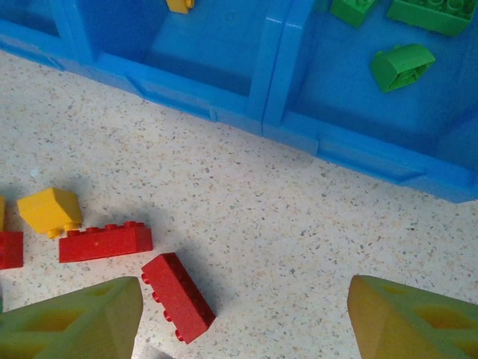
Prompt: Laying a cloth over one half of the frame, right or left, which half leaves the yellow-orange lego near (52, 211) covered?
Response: Left

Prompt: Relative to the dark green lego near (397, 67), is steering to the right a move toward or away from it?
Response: Toward

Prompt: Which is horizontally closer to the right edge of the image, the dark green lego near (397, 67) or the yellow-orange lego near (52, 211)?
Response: The dark green lego

